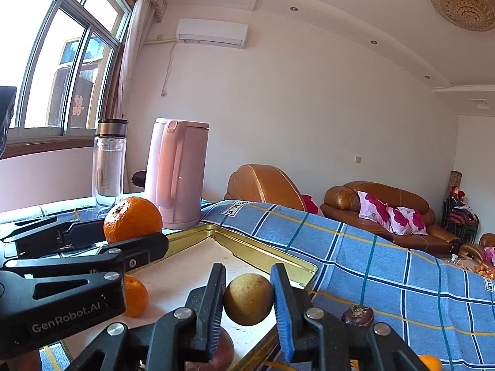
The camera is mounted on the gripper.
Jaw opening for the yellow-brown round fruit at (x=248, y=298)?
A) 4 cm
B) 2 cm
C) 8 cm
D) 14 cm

B) 2 cm

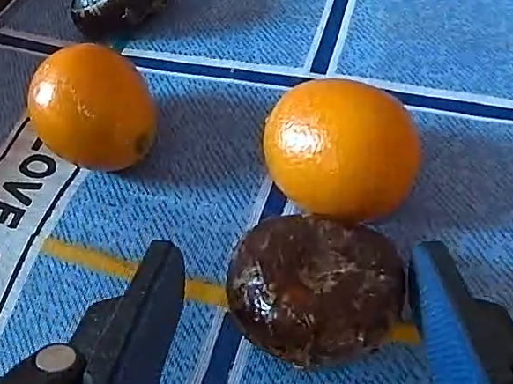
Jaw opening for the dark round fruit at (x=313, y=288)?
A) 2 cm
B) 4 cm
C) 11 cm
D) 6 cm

B) 4 cm

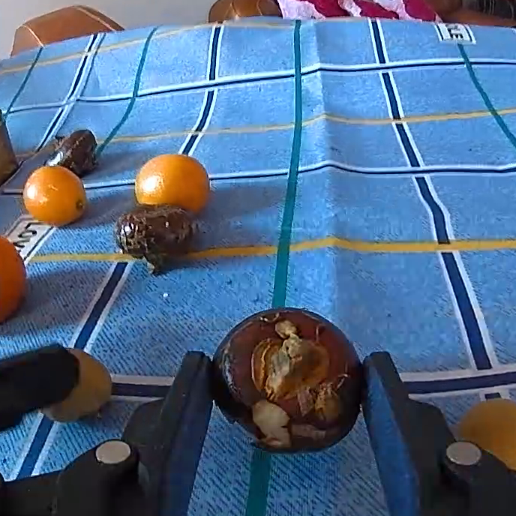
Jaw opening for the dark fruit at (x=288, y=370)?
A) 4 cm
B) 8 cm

A) 4 cm

